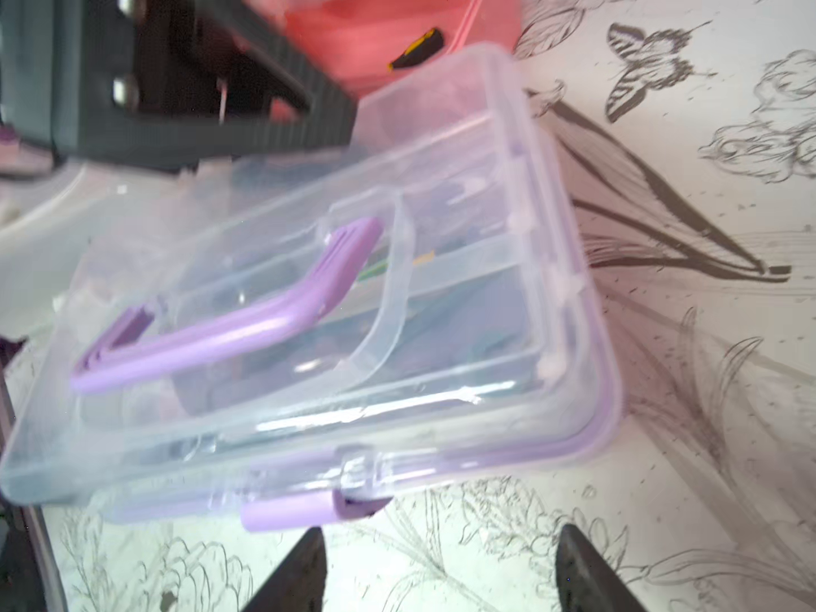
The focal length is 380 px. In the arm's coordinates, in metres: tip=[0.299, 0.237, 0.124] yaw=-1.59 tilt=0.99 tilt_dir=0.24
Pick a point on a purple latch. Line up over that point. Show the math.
Purple latch: pixel (119, 361)
Going straight down, the gripper lands at: (525, 547)
Error right in the image ~ -0.115 m
Error up in the image ~ 0.056 m
Image right, in the arm's axes = (cos(yaw), sin(yaw)) = (cos(-1.59), sin(-1.59)) = (-0.019, -1.000)
Image up, in the arm's axes = (-sin(yaw), cos(yaw)) = (1.000, -0.019)
Move = error right * image right + error up * image up = -0.115 * (-0.019, -1.000) + 0.056 * (1.000, -0.019) = (0.058, 0.114) m
Target = tip + move = (0.299, 0.237) + (0.058, 0.114) = (0.357, 0.351) m
Length of the move = sqrt(0.058**2 + 0.114**2) = 0.128 m
Lined up before the move (within 0.02 m)? 0.128 >= 0.02, so no
